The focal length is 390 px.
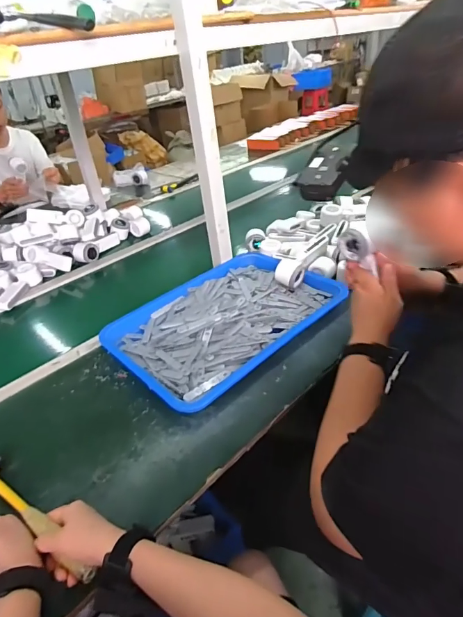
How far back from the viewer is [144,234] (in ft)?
4.372

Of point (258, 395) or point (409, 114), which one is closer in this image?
point (409, 114)

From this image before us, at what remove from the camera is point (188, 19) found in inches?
28.93

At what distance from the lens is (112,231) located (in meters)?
1.310

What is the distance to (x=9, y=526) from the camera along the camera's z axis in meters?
0.491

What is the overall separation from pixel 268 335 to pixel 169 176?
1.393 meters

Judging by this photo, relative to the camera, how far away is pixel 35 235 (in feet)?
4.059

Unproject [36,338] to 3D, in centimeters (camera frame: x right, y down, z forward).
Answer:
(-60.3, 9.4, 120.8)

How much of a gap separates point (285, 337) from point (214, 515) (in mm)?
473

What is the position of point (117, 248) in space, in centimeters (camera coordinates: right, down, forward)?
(-37.7, -19.8, 128.9)

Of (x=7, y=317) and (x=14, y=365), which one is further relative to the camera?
(x=14, y=365)

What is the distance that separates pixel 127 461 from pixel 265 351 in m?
0.300

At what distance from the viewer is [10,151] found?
74.79 inches

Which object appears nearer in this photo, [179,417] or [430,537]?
[430,537]

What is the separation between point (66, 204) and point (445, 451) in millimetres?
1687

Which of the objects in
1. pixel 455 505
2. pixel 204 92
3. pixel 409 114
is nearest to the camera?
pixel 409 114

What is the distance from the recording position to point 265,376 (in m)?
0.717

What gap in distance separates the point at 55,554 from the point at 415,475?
17.32 inches

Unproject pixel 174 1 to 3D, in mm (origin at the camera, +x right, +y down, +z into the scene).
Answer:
(-107, -574, 731)

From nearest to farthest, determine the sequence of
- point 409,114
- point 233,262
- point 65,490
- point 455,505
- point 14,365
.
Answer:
point 409,114
point 455,505
point 65,490
point 233,262
point 14,365

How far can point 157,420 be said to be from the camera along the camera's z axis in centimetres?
66.5

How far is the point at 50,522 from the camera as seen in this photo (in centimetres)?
49.8

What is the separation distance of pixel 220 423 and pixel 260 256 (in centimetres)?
51.0
